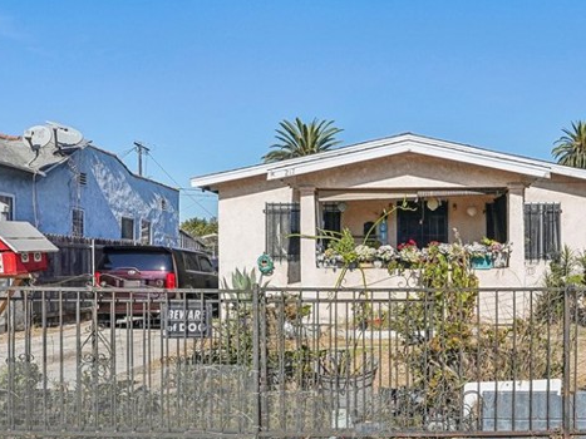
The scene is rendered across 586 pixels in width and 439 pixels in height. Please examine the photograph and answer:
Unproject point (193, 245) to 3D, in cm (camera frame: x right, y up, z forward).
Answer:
(-389, -100, 3448)

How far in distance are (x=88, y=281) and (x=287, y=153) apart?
29124 millimetres

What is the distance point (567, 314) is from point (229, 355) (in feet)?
10.1

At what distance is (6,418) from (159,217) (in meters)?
22.7

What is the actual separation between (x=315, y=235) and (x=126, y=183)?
1223 cm

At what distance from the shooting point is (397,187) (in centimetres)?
1671

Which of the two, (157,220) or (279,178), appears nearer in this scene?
(279,178)

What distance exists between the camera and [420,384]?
299 inches

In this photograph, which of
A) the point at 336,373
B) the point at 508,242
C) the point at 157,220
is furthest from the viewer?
the point at 157,220

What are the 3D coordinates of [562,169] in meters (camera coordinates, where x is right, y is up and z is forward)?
(5.33, 0.96, 15.96)

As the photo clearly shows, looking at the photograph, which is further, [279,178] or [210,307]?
[279,178]

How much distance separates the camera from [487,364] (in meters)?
8.44

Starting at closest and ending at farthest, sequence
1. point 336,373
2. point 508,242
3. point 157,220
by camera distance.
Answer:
1. point 336,373
2. point 508,242
3. point 157,220

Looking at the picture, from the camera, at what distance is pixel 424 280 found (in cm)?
822

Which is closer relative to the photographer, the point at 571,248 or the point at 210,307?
the point at 210,307

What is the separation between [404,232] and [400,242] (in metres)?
0.32

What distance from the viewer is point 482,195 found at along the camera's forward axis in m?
17.1

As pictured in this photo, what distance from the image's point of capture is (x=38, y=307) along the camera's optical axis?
16734 millimetres

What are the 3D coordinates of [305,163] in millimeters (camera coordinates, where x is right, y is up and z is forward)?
(263, 1109, 16595)

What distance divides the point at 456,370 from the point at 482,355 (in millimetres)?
489

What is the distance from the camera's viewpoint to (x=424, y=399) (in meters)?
7.51

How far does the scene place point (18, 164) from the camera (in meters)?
20.5

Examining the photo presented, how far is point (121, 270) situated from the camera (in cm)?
1692
